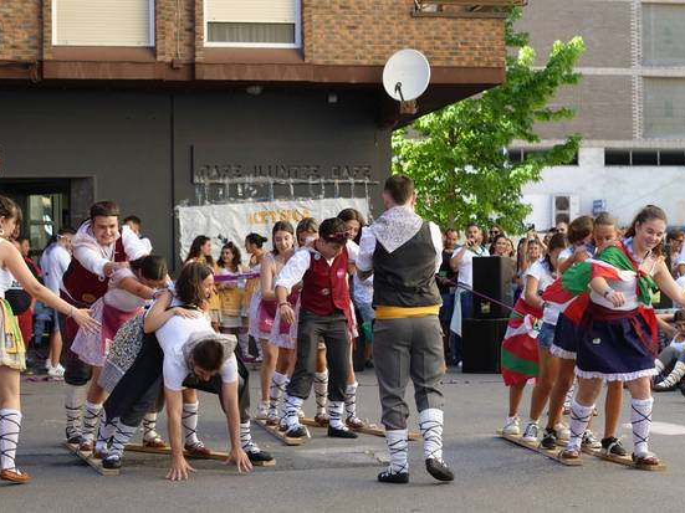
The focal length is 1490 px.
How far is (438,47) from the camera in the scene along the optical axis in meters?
21.3

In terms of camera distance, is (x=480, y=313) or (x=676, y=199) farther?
(x=676, y=199)

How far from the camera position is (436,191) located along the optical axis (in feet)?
114

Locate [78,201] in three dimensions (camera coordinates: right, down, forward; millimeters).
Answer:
(-3812, -791, 21600)

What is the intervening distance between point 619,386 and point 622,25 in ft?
150

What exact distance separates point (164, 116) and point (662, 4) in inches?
1428

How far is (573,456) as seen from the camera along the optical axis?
10640 mm

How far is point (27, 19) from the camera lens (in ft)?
67.5

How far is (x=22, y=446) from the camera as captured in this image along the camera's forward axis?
12080mm

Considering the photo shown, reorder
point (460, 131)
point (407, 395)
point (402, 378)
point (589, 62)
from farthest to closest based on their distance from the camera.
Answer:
point (589, 62), point (460, 131), point (407, 395), point (402, 378)

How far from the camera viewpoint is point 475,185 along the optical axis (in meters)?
33.6

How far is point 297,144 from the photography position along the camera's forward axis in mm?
22081

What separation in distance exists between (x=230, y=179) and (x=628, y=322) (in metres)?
12.2

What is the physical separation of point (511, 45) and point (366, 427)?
22872 millimetres

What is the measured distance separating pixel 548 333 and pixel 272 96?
435 inches

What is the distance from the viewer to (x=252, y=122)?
21.9 meters

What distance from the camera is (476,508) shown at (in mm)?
8923

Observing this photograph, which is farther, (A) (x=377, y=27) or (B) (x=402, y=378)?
(A) (x=377, y=27)

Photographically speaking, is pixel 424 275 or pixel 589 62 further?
pixel 589 62

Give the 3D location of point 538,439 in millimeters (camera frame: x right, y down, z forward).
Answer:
(1614, 1501, 12188)

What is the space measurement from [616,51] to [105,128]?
36148mm

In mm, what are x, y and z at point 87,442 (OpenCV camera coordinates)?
(-1930, 1413, 11308)

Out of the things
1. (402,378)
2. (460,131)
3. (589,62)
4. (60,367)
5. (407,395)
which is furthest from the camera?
(589,62)
